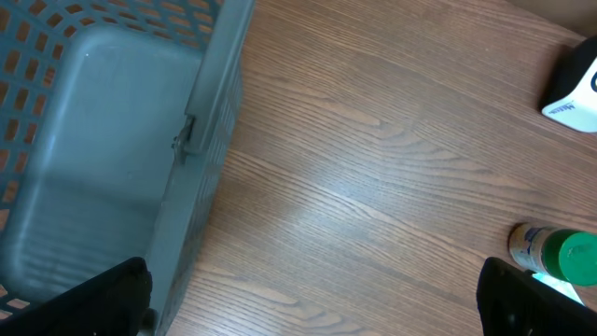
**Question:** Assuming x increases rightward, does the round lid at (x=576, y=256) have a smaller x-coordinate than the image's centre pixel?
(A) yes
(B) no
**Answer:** (B)

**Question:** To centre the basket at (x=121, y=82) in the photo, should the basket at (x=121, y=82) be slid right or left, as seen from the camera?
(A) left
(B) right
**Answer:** (B)

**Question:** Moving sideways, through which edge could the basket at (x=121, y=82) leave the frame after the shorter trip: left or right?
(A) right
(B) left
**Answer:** (B)

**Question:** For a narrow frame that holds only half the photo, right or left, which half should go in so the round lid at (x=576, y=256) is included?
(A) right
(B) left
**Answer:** (A)

